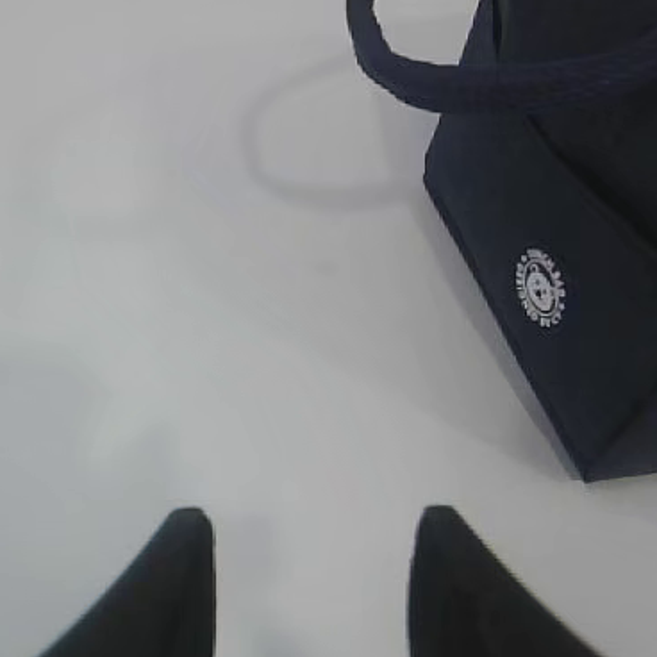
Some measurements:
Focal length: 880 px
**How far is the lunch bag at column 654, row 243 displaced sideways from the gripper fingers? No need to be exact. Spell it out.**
one hundred twenty-nine millimetres right

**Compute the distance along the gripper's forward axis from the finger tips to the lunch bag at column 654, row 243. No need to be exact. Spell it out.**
two hundred seventeen millimetres

